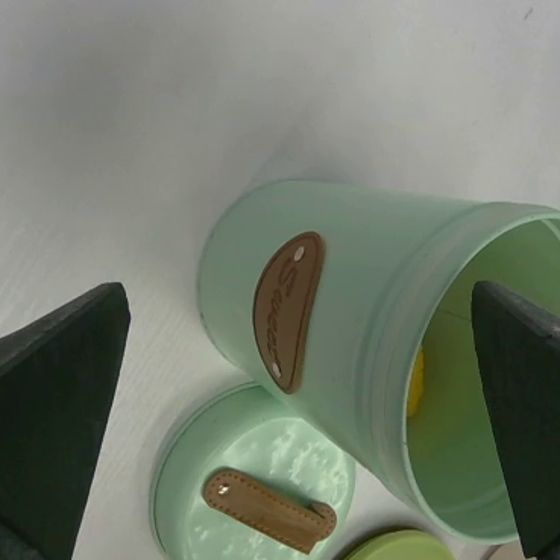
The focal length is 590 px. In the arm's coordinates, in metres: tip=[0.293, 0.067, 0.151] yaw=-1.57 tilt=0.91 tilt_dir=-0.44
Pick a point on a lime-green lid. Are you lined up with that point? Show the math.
Lime-green lid: at (402, 554)
Going straight down, the gripper lands at: (151, 237)
Gap right in the picture ≈ 0.145 m
Gap up in the picture ≈ -0.200 m
Picture right, in the arm's axes = (cos(yaw), sin(yaw)) = (cos(-1.57), sin(-1.57)) = (0.001, -1.000)
Picture up, in the arm's axes = (-sin(yaw), cos(yaw)) = (1.000, 0.001)
Move = gap right * picture right + gap up * picture up = 0.145 * (0.001, -1.000) + (-0.200) * (1.000, 0.001) = (-0.200, -0.145) m
New position = tip + move = (0.293, 0.067) + (-0.200, -0.145) = (0.093, -0.078) m
Distance to move = sqrt((-0.200)^2 + (-0.145)^2) = 0.247 m
Lined up (within 0.02 m)? 0.247 >= 0.02, so no
